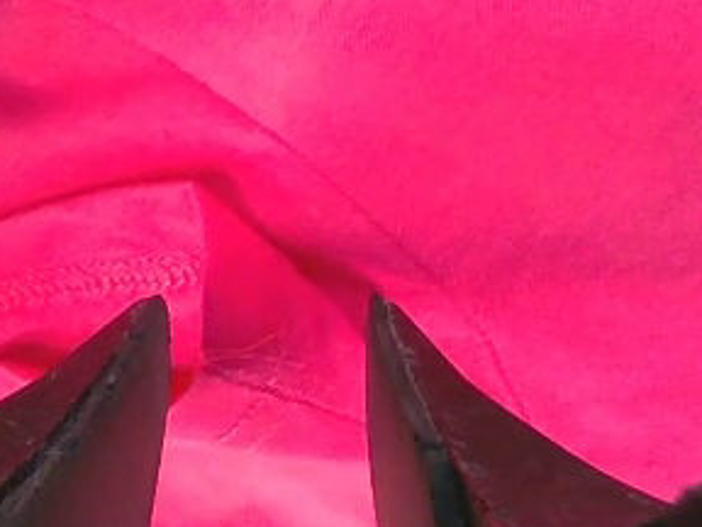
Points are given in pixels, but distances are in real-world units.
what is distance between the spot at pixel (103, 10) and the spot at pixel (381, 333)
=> 79 mm.
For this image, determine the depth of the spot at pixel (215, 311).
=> 181 mm.
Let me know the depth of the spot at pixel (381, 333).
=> 128 mm.
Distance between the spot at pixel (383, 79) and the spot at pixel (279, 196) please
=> 29 mm.
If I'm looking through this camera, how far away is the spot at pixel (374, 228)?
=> 172 mm.
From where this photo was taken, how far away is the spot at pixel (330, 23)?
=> 154 mm.
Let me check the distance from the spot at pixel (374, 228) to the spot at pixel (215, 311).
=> 34 mm.
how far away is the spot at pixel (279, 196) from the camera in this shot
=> 172 mm.
